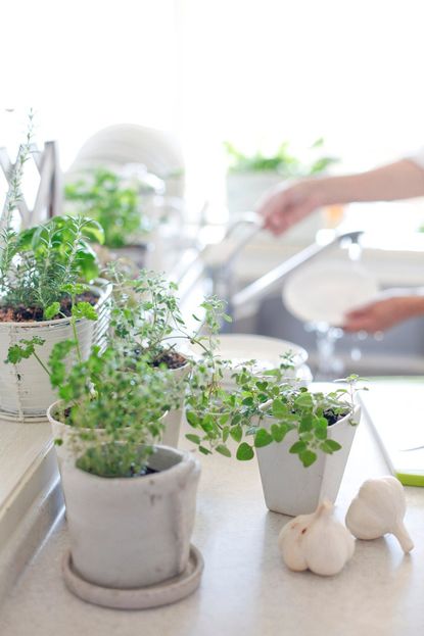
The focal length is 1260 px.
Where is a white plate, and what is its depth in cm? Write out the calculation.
Location: (328, 291)
Endpoints: (283, 300), (376, 282)
Size in the image = √((376 - 283)² + (300 - 282)²) = 95 px
Physical size ≈ 18.8 cm
Distance = focal length × physical size / size in the image = 1260 × 18.8 / 95 = 249.3 cm
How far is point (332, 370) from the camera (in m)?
2.925
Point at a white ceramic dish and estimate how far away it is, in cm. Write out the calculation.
Location: (137, 594)
Endpoints: (71, 590), (199, 582)
Size in the image = √((199 - 71)² + (590 - 582)²) = 128 px
Physical size ≈ 10.8 cm
Distance = focal length × physical size / size in the image = 1260 × 10.8 / 128 = 106.3 cm
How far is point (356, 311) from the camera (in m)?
2.441
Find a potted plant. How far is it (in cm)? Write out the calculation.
Location: (120, 474)
Endpoints: (97, 347), (138, 588)
Size in the image = √((138 - 97)² + (588 - 347)²) = 244 px
Physical size ≈ 20.3 cm
Distance = focal length × physical size / size in the image = 1260 × 20.3 / 244 = 104.8 cm
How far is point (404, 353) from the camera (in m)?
3.165
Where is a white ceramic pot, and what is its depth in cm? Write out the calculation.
Location: (132, 522)
Endpoints: (73, 564), (199, 474)
Size in the image = √((199 - 73)² + (564 - 474)²) = 155 px
Physical size ≈ 12.9 cm
Distance = focal length × physical size / size in the image = 1260 × 12.9 / 155 = 104.9 cm
